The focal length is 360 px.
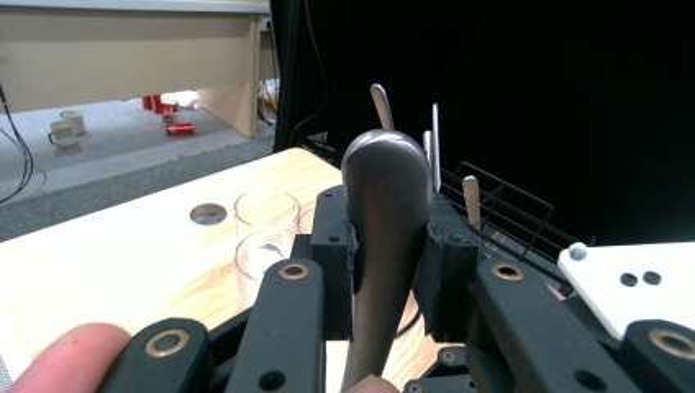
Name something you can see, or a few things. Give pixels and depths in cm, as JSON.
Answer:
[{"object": "utensil", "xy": [386, 203], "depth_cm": 8.5}]

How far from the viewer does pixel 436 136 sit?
443 millimetres

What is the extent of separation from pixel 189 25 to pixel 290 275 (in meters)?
1.778

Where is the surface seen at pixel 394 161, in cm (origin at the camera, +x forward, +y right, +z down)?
(8.1, 1.1, -0.8)

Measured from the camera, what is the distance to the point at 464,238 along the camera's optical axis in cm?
7.9

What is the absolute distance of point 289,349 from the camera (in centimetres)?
5.3

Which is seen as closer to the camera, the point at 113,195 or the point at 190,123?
the point at 113,195

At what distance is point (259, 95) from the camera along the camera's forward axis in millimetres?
2226

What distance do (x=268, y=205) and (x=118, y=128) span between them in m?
1.941

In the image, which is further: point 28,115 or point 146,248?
point 28,115

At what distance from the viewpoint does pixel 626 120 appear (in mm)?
876

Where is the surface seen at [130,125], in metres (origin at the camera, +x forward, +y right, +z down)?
(1.987, -1.217, -0.400)

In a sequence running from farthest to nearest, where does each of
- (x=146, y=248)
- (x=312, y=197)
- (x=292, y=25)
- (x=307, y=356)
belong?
(x=292, y=25) > (x=312, y=197) > (x=146, y=248) > (x=307, y=356)

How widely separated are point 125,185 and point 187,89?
52.9cm

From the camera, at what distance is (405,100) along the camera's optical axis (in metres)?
1.346

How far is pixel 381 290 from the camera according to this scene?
100 mm

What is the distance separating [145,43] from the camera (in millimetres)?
1440

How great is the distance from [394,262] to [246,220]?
1.052 feet
